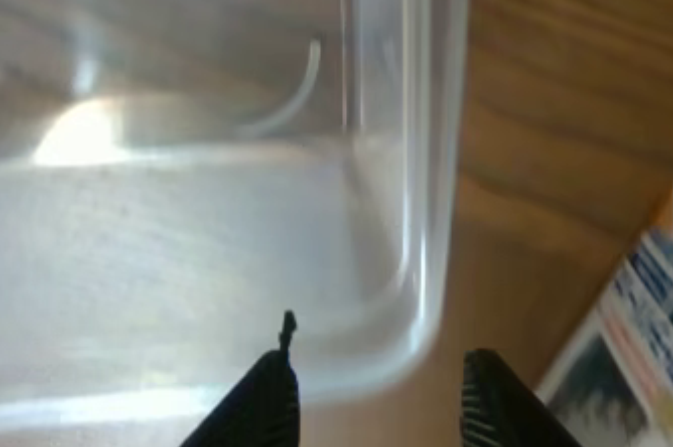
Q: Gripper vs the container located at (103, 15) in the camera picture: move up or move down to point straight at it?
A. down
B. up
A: B. up
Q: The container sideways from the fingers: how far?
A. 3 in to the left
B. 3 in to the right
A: A. 3 in to the left
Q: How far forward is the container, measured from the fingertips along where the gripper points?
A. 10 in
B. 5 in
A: B. 5 in
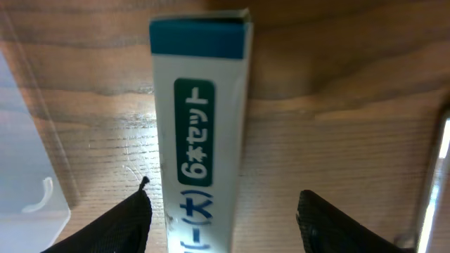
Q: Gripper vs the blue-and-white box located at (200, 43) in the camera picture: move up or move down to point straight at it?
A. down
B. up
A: B. up
